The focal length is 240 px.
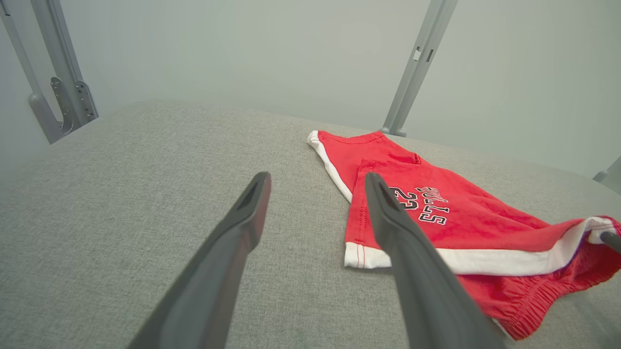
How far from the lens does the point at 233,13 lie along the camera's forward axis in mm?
579

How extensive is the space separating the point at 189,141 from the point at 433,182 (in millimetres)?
304

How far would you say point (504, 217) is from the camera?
233 millimetres

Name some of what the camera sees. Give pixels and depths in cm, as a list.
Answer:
- garment (427, 208): 23.3 cm

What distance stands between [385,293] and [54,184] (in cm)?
31.6

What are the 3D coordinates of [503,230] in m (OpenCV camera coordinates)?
(0.186, 0.061, 0.224)

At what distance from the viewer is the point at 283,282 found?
7.15 inches

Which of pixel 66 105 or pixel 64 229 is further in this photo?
pixel 66 105

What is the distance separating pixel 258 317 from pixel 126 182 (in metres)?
0.186

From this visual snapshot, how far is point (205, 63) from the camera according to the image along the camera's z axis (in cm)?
64.8

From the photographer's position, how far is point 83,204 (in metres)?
0.200

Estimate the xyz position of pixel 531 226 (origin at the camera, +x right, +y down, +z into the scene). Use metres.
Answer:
(0.240, 0.064, 0.249)

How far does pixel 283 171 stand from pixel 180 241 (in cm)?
13.1

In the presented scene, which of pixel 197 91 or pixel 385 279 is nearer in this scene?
pixel 385 279

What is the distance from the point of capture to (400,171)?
29.1cm

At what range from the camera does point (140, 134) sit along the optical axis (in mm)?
297

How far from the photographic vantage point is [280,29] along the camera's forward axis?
60.5 cm

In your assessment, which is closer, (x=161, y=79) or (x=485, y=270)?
(x=485, y=270)
